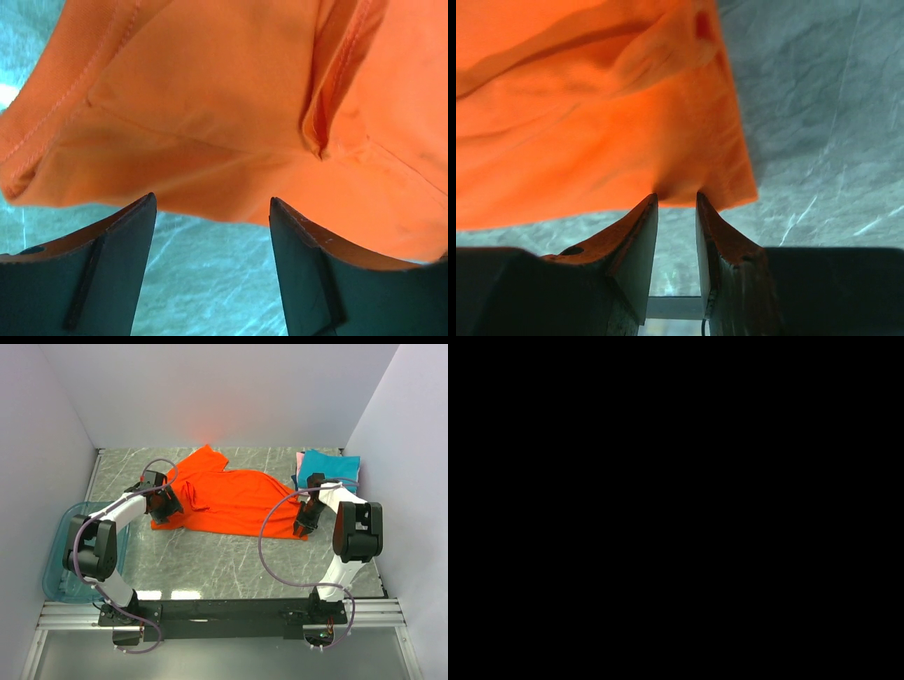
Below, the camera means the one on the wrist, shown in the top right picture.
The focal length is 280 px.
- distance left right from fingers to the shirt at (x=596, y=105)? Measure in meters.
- 0.032 meters left.
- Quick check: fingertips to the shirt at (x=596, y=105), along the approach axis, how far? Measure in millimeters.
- 12 millimeters.
